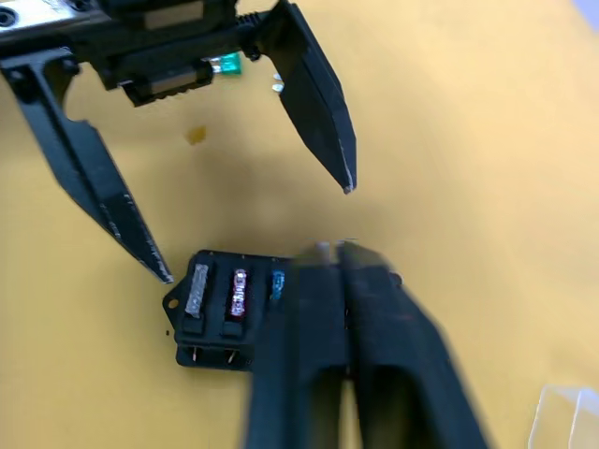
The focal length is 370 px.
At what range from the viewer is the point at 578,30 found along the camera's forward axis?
29.6 centimetres

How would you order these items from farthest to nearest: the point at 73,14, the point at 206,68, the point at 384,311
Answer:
1. the point at 206,68
2. the point at 73,14
3. the point at 384,311

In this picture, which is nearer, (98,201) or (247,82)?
(98,201)

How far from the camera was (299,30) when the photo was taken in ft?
0.454

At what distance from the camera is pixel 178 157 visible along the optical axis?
0.194 m

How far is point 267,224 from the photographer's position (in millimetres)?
187

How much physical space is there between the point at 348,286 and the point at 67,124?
9.5cm

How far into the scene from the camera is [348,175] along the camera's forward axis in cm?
13.7

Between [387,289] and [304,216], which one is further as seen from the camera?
[304,216]

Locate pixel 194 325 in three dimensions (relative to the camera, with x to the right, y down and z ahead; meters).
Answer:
(-0.040, 0.039, 0.139)

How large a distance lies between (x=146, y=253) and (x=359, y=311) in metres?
0.072

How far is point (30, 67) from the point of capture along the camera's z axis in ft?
0.335

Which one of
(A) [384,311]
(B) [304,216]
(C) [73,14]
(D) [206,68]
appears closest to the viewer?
(A) [384,311]

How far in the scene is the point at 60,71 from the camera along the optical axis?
4.25 inches

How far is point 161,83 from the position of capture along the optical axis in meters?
0.140

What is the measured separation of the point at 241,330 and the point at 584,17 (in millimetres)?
374

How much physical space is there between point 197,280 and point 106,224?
0.047 m

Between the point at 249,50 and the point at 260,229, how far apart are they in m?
0.082

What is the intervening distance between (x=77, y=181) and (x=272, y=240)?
0.312 ft

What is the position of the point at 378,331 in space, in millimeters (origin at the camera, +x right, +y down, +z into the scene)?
(13, 19, 63)

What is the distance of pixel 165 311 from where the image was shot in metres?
0.158

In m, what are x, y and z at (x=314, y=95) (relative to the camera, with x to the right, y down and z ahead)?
(0.005, -0.048, 0.140)

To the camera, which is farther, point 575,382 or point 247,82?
point 247,82
